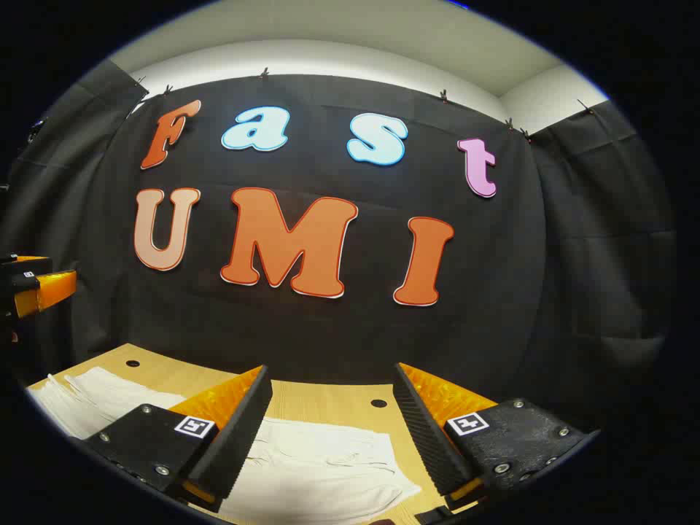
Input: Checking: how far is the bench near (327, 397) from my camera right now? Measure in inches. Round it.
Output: 23
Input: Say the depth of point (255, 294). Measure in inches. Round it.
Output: 23
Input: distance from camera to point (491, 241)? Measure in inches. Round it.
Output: 27
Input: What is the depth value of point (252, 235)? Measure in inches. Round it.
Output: 21
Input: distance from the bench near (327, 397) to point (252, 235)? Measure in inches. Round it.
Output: 22
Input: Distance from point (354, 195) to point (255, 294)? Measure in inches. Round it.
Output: 15
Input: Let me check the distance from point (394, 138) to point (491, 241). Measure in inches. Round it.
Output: 19
